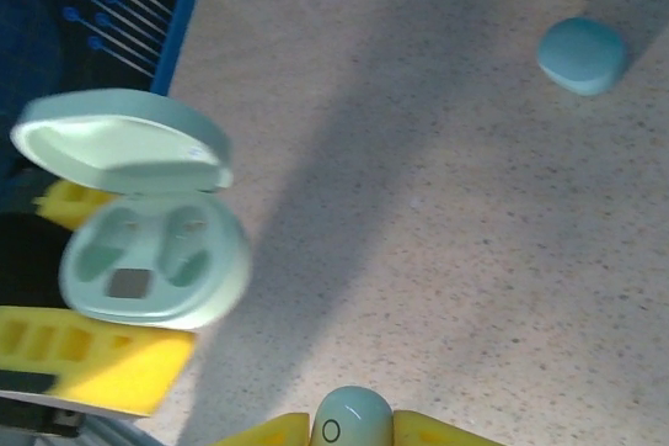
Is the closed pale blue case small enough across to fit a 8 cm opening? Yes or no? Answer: yes
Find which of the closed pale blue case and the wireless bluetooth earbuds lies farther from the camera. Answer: the closed pale blue case
